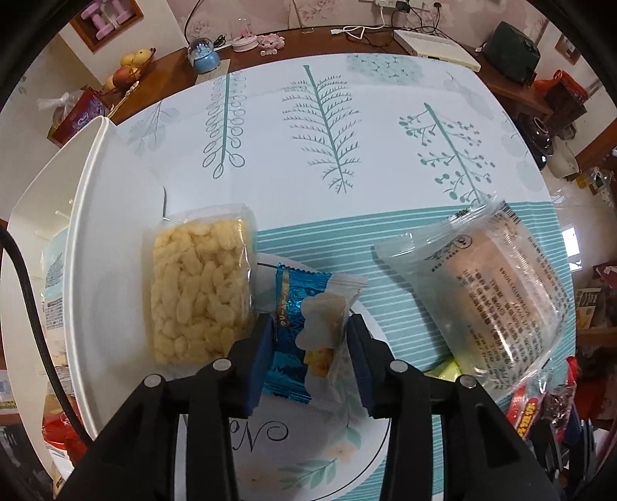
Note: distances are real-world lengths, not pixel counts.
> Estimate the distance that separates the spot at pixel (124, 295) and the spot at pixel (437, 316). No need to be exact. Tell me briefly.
Somewhere around 18cm.
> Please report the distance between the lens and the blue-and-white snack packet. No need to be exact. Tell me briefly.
12cm from the camera.
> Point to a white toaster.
I don't see a white toaster.
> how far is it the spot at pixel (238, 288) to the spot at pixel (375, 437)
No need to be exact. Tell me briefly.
Straight line: 13cm.
